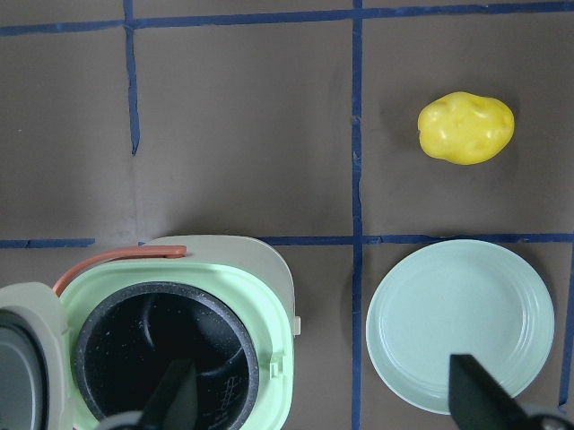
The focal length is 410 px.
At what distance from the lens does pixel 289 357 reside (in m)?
0.305

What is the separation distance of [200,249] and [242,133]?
155mm

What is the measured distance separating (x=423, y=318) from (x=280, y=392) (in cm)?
22.2

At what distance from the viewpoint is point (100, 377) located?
1.006 ft

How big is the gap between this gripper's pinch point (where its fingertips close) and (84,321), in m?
0.211

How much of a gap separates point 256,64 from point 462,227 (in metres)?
0.284

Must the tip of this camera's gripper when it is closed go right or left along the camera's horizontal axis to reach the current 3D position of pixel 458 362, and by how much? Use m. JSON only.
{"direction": "right", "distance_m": 0.045}

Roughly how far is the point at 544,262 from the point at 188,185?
400mm

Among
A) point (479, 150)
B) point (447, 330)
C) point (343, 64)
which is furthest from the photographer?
point (447, 330)

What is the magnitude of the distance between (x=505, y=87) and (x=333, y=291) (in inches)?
11.15

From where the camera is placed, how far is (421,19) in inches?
16.66

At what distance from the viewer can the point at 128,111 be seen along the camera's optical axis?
0.454m

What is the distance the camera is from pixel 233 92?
44.5cm

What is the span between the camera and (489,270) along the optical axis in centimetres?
44.7

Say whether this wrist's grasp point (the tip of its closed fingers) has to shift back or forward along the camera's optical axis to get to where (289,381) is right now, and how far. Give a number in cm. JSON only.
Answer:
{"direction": "forward", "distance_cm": 14.7}

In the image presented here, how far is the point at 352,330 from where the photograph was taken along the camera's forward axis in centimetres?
47.5

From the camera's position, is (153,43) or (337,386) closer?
(153,43)

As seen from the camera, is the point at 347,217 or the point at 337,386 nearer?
the point at 347,217

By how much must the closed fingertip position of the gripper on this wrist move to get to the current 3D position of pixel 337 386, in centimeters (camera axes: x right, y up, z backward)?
(4.2, -14.5, -32.7)

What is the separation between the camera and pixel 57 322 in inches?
11.35

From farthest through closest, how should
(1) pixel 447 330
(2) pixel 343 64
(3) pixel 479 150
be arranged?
(1) pixel 447 330, (2) pixel 343 64, (3) pixel 479 150

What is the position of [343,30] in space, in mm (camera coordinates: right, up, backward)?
(53, 188, -429)

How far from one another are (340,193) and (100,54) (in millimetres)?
301

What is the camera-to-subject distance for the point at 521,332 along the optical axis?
0.456m

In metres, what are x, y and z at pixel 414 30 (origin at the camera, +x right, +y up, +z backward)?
(0.126, 0.187, -0.425)

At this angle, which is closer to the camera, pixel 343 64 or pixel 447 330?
pixel 343 64

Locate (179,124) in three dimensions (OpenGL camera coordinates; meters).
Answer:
(-0.123, 0.096, -0.453)
